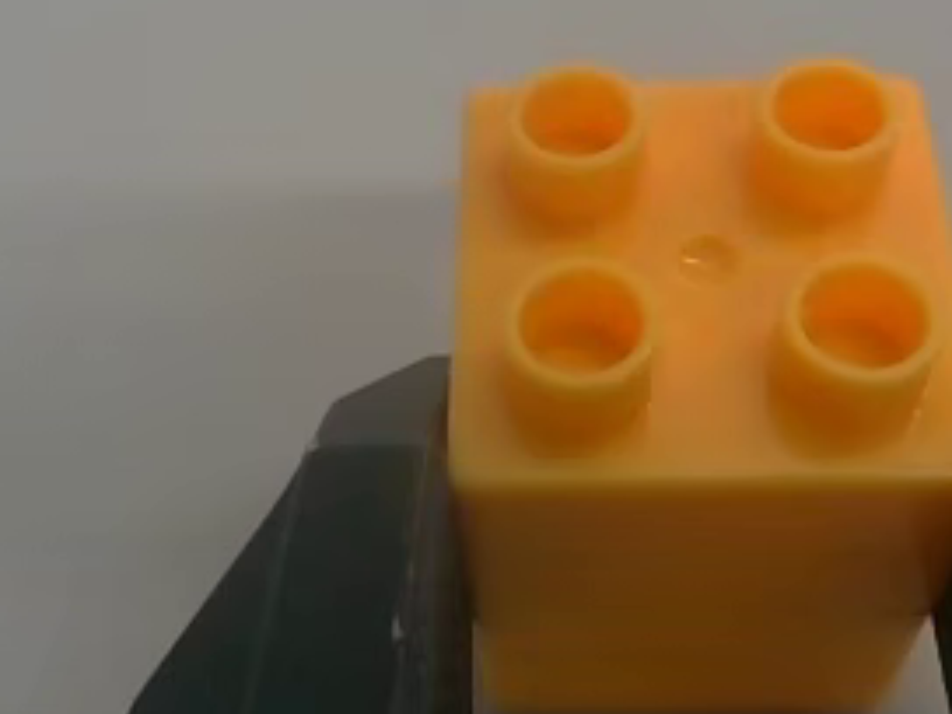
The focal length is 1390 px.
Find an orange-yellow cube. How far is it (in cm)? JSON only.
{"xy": [722, 439], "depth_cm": 7.7}
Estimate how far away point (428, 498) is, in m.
0.074
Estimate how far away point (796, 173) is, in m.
0.083
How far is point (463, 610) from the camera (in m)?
0.083
